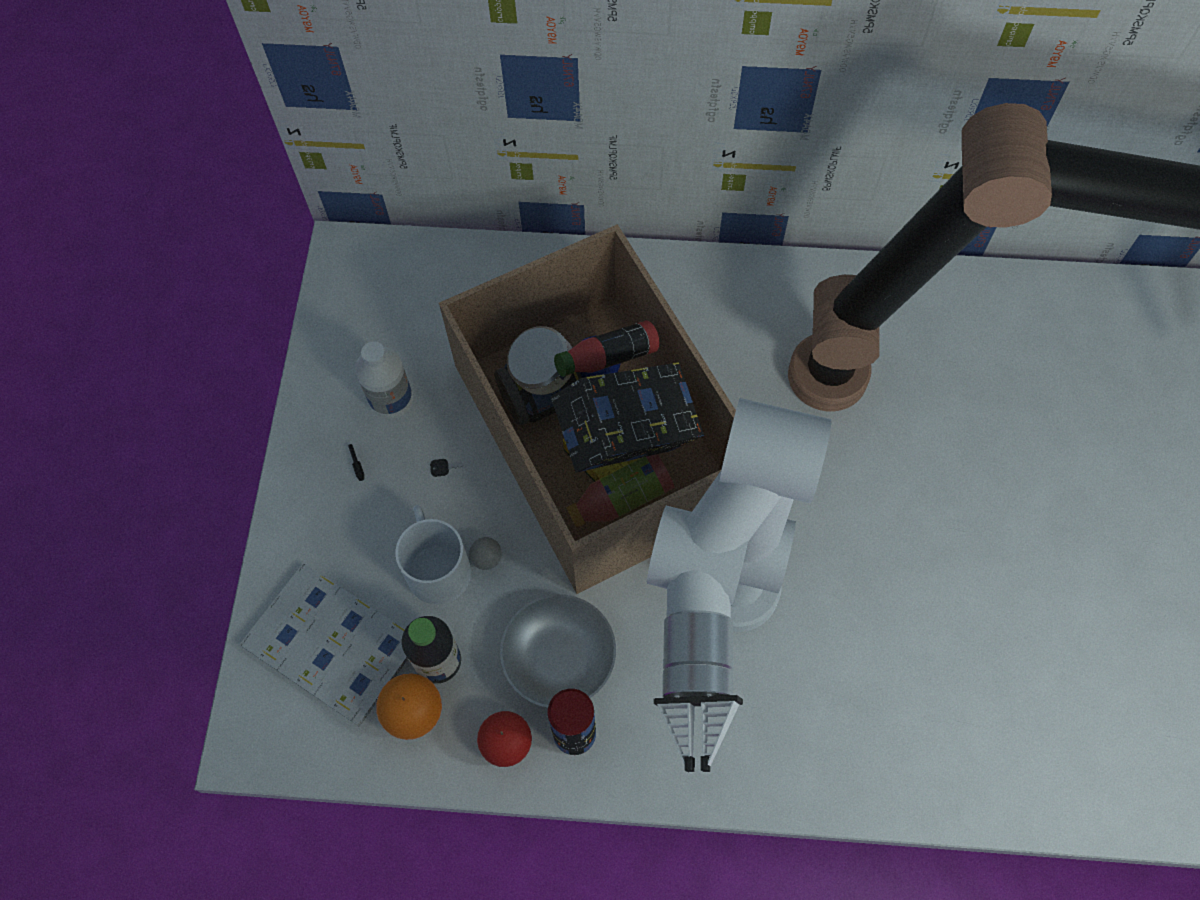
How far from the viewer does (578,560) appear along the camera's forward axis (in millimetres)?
1404

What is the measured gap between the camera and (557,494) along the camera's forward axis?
157.1 centimetres

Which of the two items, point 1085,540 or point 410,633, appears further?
point 1085,540

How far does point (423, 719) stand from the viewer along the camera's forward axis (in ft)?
4.57

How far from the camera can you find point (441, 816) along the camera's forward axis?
2049 millimetres

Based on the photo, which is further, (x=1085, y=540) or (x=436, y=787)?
(x=1085, y=540)

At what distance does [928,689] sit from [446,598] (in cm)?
61.7

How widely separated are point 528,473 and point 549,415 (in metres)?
0.21

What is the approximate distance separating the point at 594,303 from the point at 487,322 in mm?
178

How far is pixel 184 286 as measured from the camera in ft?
8.24

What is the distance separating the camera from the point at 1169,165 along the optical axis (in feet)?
3.97

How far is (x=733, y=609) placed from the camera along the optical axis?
1.47 m

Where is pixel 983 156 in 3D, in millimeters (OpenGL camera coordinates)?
(385, 294, -1173)

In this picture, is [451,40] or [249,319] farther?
[249,319]

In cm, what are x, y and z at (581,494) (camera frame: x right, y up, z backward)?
(-2.5, -6.0, -157.1)

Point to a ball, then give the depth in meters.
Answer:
(485, 553), 1.497 meters

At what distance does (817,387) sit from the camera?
1597 millimetres

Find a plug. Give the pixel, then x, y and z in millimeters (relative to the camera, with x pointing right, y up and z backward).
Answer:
(356, 464), at (-330, -20, -1584)

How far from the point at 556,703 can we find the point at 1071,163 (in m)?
0.79
